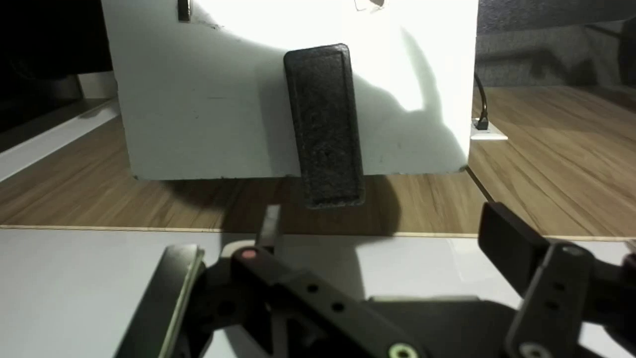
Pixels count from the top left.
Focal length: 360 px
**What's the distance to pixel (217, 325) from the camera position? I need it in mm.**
It's about 117 mm away.

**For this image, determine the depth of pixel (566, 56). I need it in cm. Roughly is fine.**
Its depth is about 118 cm.

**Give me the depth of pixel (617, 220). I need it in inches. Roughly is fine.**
Its depth is about 21 in.

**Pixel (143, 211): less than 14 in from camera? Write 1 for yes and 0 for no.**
0

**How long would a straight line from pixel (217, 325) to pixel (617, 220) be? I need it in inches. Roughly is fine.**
I get 25 in.

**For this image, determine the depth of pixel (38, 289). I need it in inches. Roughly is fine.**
Its depth is about 18 in.

